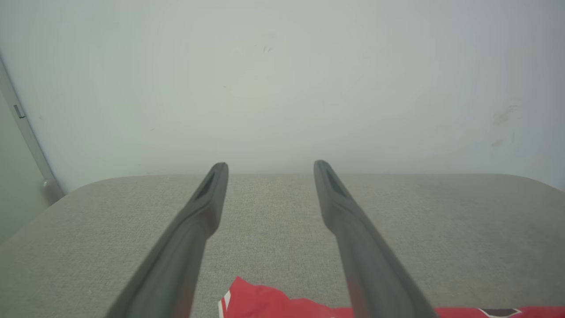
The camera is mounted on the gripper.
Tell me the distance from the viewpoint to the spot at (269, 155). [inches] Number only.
25.7

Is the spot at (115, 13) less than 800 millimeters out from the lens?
yes

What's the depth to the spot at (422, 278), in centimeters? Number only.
25.1

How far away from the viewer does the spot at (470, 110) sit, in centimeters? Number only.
62.4

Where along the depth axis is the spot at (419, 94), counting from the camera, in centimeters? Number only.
59.7

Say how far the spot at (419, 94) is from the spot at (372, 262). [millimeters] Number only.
675

